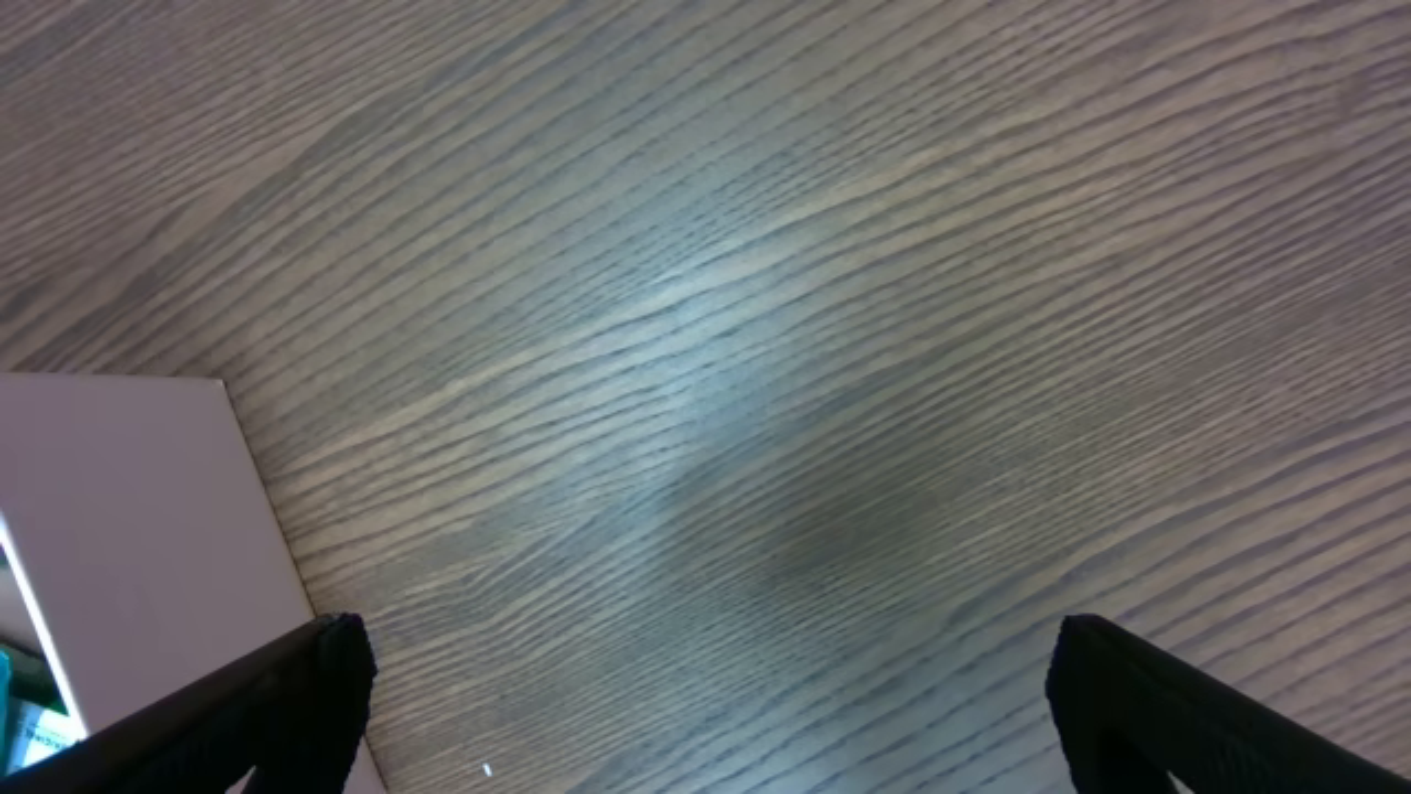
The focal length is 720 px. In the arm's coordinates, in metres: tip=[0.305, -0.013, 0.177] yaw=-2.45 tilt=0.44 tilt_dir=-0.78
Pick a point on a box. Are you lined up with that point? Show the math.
Box: pixel (139, 530)
Where the gripper would land: (722, 485)
Gap right in the image ~ -0.189 m
Gap up in the image ~ -0.010 m
Image right, in the arm's axes = (cos(yaw), sin(yaw)) = (cos(-2.45), sin(-2.45)) = (-0.770, -0.638)
Image up, in the arm's axes = (-sin(yaw), cos(yaw)) = (0.638, -0.770)
Move = gap right * image right + gap up * image up = -0.189 * (-0.770, -0.638) + (-0.010) * (0.638, -0.770) = (0.139, 0.128) m
Target = tip + move = (0.305, -0.013) + (0.139, 0.128) = (0.444, 0.115) m
Distance to move = sqrt(0.139**2 + 0.128**2) = 0.189 m
Lined up (within 0.02 m)? 0.189 >= 0.02, so no
